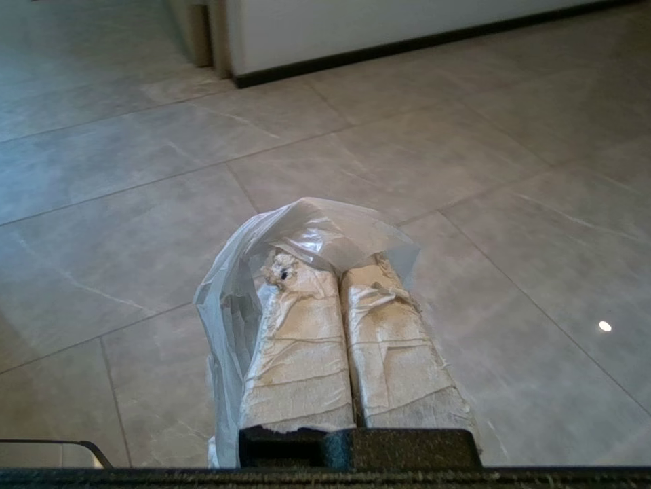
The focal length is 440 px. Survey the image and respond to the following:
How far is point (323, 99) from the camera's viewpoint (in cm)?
146.1

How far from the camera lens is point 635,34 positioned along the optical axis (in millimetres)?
1997

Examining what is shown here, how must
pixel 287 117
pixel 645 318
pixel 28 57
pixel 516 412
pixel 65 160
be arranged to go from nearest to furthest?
pixel 516 412 → pixel 645 318 → pixel 65 160 → pixel 287 117 → pixel 28 57

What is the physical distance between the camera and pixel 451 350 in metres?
0.86

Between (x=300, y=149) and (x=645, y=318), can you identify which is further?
(x=300, y=149)

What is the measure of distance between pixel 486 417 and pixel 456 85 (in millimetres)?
1191

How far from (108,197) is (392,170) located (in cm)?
75.9

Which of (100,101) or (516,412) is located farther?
(100,101)

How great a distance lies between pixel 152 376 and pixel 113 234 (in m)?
0.39

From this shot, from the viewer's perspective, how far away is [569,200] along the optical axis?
1198 millimetres

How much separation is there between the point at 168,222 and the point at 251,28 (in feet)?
2.47

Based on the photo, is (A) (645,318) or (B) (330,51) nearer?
(A) (645,318)

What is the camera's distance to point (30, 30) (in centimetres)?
172.9

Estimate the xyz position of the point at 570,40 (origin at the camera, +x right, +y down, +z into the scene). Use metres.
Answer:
(1.029, -0.860, 1.917)

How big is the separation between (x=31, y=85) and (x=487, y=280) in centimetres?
155.7

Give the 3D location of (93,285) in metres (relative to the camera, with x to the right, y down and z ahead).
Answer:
(-0.492, 0.087, 0.891)

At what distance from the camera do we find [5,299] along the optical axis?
84.8cm

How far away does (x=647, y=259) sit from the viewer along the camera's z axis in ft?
3.53

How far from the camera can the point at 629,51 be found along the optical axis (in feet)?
6.14

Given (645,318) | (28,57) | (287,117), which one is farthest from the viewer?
(28,57)

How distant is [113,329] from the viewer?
82.6 cm

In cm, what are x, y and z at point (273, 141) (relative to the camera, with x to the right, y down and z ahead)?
(-15.6, -30.2, 128.1)

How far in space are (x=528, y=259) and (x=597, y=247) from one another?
0.621 feet
